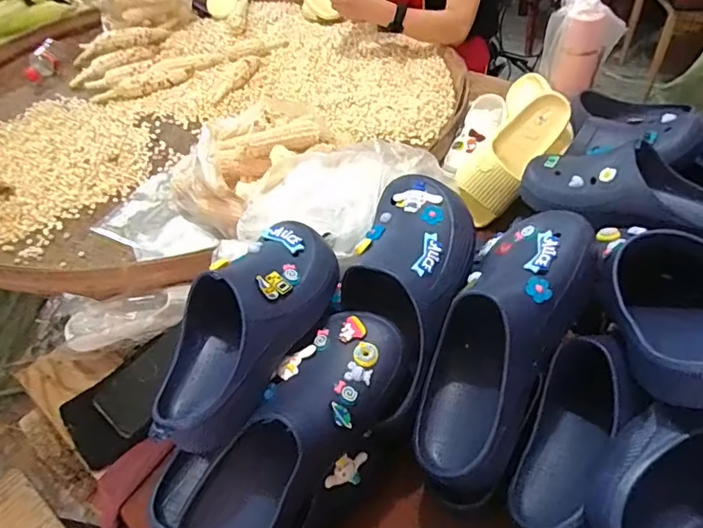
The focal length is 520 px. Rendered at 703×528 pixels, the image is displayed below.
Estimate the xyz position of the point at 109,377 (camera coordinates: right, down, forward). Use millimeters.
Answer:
(-330, 155, 703)

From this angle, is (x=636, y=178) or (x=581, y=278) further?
(x=636, y=178)

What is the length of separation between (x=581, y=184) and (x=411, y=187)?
0.850 feet

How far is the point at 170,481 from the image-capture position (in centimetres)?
56.8

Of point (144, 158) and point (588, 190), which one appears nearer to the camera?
point (588, 190)

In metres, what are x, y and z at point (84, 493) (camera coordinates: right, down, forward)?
(-0.379, 0.325, 0.728)

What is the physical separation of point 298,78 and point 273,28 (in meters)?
0.32

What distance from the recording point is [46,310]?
808 mm

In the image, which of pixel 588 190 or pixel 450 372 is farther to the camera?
pixel 588 190

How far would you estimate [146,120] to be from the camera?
116.5cm

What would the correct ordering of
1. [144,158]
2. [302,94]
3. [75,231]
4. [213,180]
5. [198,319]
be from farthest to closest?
1. [302,94]
2. [144,158]
3. [75,231]
4. [213,180]
5. [198,319]

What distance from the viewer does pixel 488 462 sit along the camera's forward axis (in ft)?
1.55

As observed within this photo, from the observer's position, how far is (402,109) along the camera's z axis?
1096mm

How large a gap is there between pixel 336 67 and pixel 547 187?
28.21 inches

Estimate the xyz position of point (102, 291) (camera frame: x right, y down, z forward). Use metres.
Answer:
(-0.355, 0.039, 0.733)

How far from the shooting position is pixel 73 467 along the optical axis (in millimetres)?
712

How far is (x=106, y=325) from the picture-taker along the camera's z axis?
0.69 m

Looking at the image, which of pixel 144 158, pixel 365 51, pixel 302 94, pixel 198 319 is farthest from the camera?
pixel 365 51

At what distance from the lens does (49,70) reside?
4.643ft

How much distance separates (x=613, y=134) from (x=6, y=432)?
5.641ft

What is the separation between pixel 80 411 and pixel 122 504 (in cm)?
14.1

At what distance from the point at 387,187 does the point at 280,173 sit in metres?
0.16

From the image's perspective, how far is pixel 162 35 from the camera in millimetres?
1449
